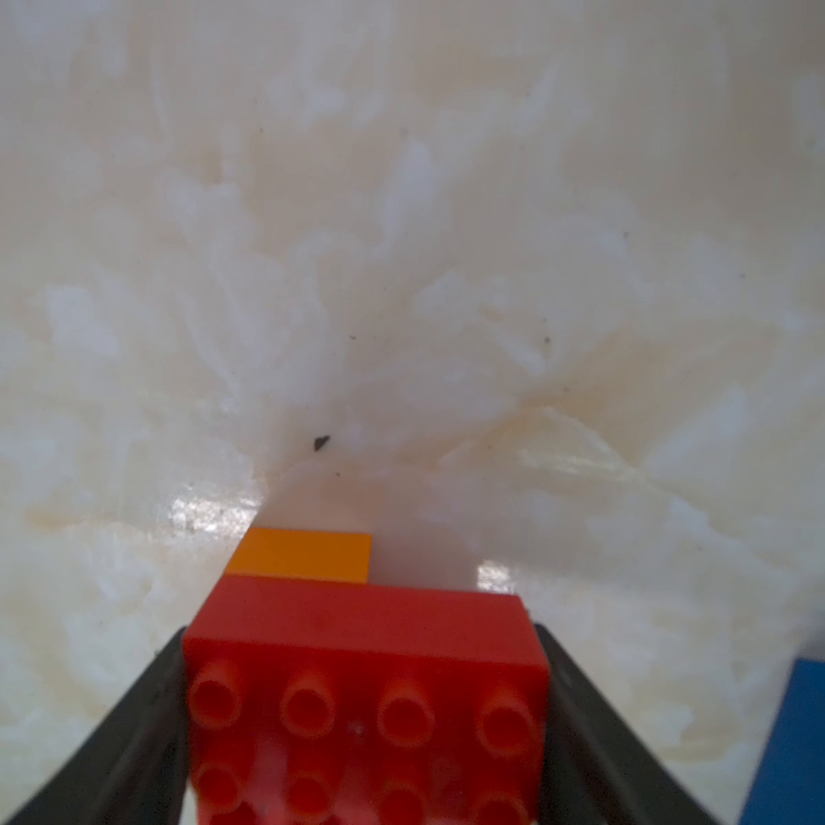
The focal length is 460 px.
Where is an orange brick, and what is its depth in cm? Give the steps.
Position in the image: (299, 554)
Edges: (235, 551), (369, 559)
Apparent size = sqrt((369 - 235)^2 + (559 - 551)^2) = 134 px
Real size ≈ 3.2 cm
Distance from the camera = focal length * real size / apparent size = 460 * 3.2 / 134 = 11.0 cm
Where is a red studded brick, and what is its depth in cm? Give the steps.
Position in the image: (364, 685)
Edges: (187, 699), (547, 699)
Apparent size = 547 - 187 = 360 px
Real size ≈ 5.8 cm
Distance from the camera = focal length * real size / apparent size = 460 * 5.8 / 360 = 7.4 cm
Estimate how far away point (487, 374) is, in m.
0.10
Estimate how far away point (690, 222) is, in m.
0.09
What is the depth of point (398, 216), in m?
0.10
